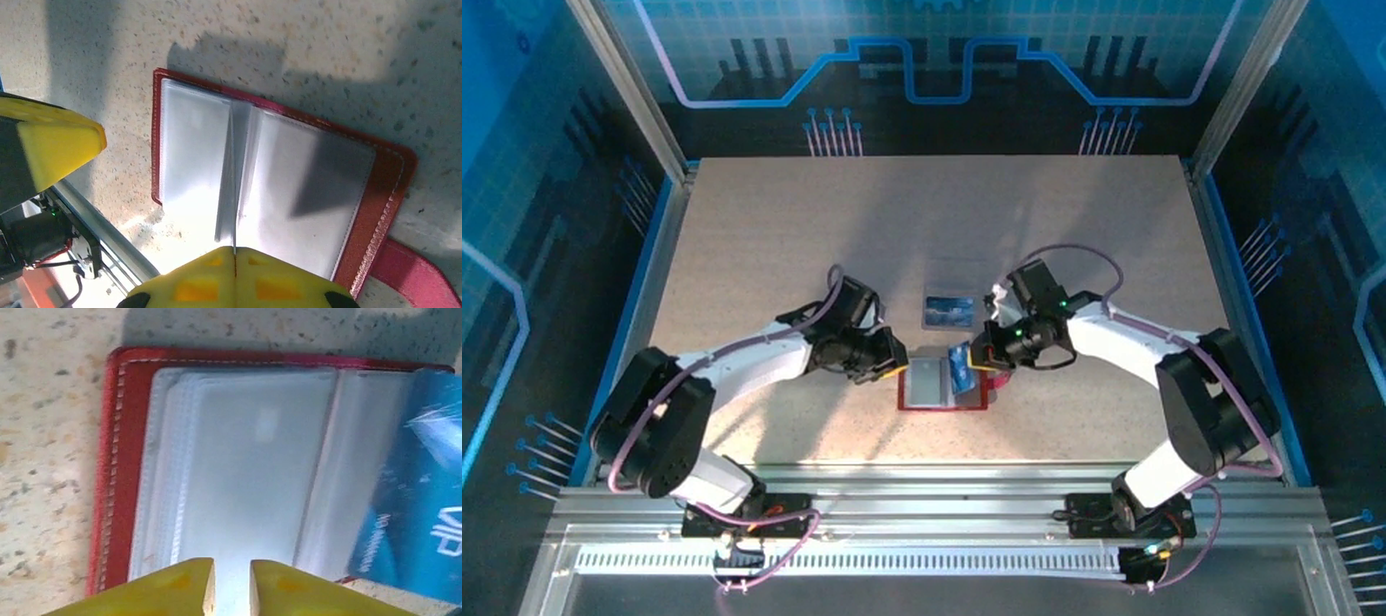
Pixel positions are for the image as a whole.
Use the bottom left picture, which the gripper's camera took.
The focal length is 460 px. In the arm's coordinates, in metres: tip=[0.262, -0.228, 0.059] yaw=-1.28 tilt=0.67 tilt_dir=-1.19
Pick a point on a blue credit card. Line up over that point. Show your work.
Blue credit card: at (461, 487)
Where the gripper would land: (139, 495)
Gap right in the picture ≈ 0.102 m
Gap up in the picture ≈ -0.018 m
Picture right, in the arm's axes = (cos(yaw), sin(yaw)) = (cos(-1.28), sin(-1.28)) = (0.287, -0.958)
Picture up, in the arm's axes = (-sin(yaw), cos(yaw)) = (0.958, 0.287)
Move = gap right · picture right + gap up · picture up = 0.102 · (0.287, -0.958) + (-0.018) · (0.958, 0.287) = (0.012, -0.103) m
Target = tip + move = (0.262, -0.228) + (0.012, -0.103) = (0.274, -0.331) m
Length of the move = √(0.012² + (-0.103)²) = 0.104 m
Already lined up (within 0.02 m)? 0.104 ≥ 0.02, so no
